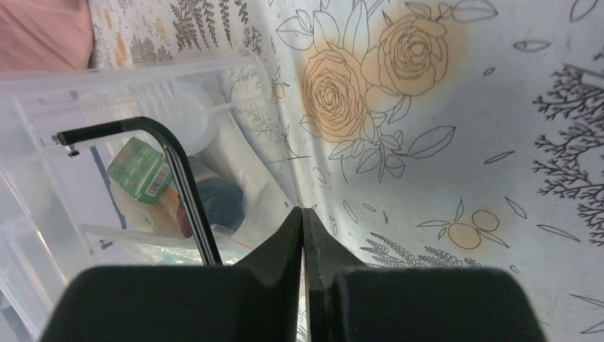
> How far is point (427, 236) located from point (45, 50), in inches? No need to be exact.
21 inches
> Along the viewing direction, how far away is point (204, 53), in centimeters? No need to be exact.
21 centimeters
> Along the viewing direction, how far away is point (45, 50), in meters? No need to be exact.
0.42 meters
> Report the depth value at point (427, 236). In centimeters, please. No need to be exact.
12 centimeters
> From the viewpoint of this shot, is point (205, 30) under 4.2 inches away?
no
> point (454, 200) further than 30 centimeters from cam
no
